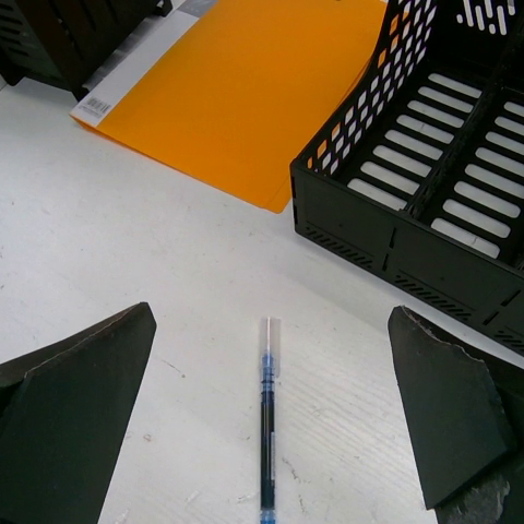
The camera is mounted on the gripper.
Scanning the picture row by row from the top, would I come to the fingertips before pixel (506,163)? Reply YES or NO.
NO.
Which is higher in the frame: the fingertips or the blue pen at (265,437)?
The fingertips are higher in the frame.
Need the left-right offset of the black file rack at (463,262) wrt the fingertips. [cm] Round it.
It comes to 12 centimetres to the right.
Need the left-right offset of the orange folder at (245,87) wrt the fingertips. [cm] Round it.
It comes to 4 centimetres to the left.
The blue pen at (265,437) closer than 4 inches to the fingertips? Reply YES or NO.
NO.
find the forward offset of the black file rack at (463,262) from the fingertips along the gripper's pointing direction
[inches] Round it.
About 4 inches along the axis.
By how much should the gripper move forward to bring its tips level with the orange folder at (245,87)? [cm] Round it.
35 centimetres more.
